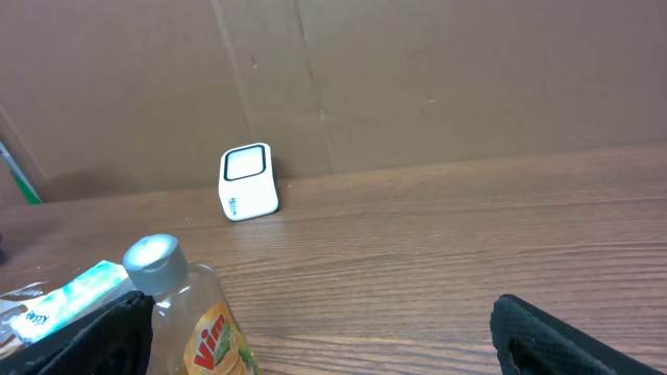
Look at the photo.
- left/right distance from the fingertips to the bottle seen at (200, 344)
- 8.1 cm left.
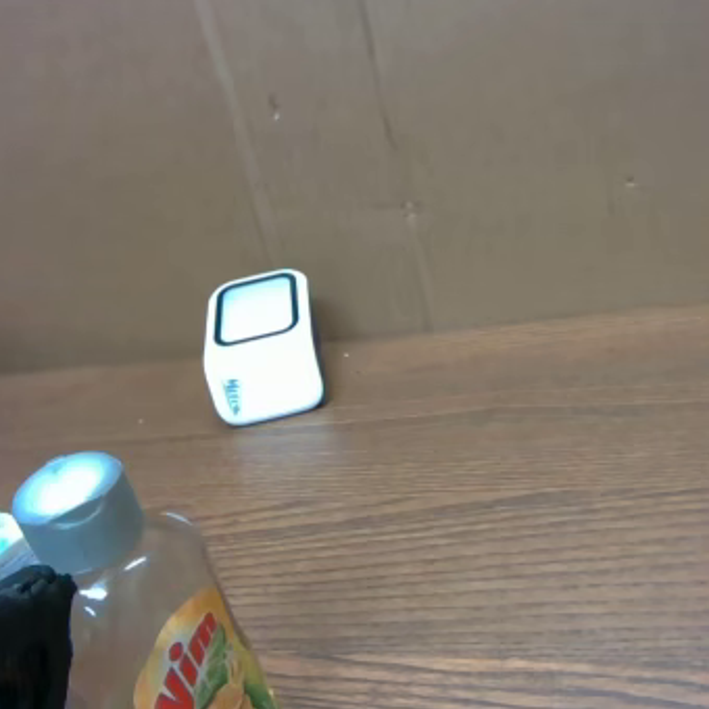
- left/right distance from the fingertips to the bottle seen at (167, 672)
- 8.1 cm left.
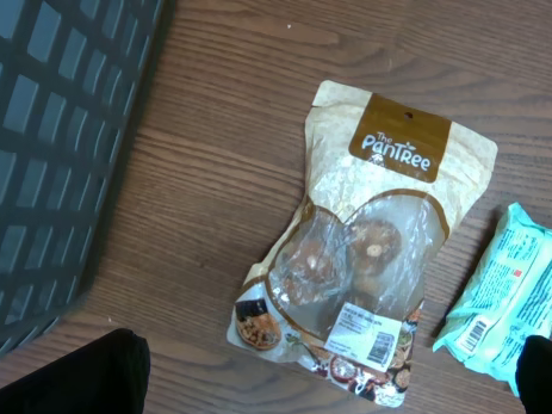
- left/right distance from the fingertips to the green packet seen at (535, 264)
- 15.4 cm right.
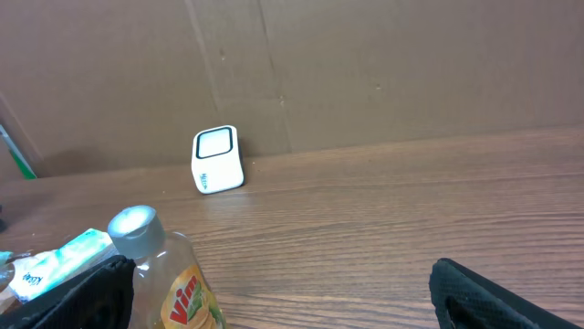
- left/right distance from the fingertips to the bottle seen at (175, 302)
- 8.1 cm left.
